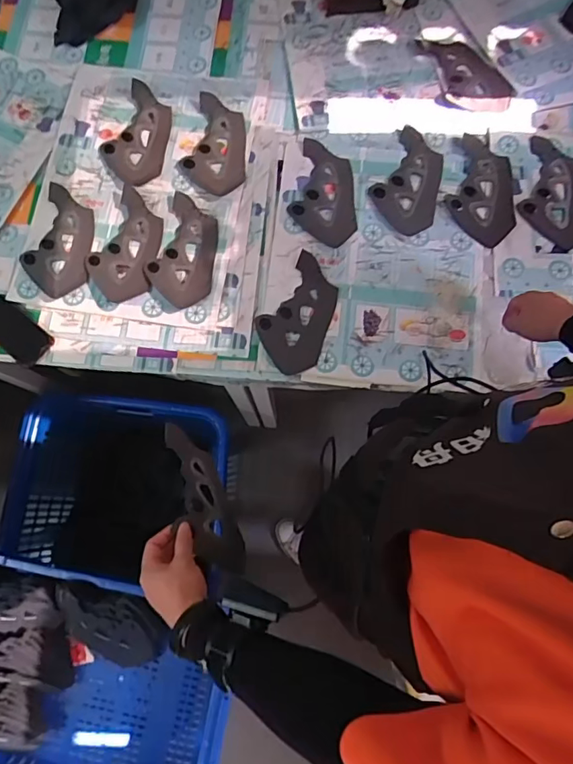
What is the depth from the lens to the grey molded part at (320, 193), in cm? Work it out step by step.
Edge pixels: (321, 142), (321, 243)
True span across the line of sight ≈ 19.4 cm
Span in pixels = 243 - 142 = 101 px
Focal length ≈ 510 px
Depth = focal length · true span / span in pixels = 510 · 19.4 / 101 = 98.0 cm
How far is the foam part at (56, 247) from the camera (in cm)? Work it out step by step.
Edge pixels: (80, 204), (44, 294)
True span across the line of sight ≈ 18.0 cm
Span in pixels = √((80 - 44)² + (294 - 204)²) = 97 px
Depth = focal length · true span / span in pixels = 510 · 18.0 / 97 = 94.6 cm
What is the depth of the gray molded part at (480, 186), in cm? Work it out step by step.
Edge pixels: (486, 133), (493, 248)
True span across the line of sight ≈ 22.6 cm
Span in pixels = √((493 - 486)² + (248 - 133)²) = 115 px
Depth = focal length · true span / span in pixels = 510 · 22.6 / 115 = 100.2 cm
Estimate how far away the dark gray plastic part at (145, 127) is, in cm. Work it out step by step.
Edge pixels: (159, 102), (120, 182)
True span across the line of sight ≈ 17.6 cm
Span in pixels = √((159 - 120)² + (182 - 102)²) = 89 px
Depth = focal length · true span / span in pixels = 510 · 17.6 / 89 = 100.9 cm
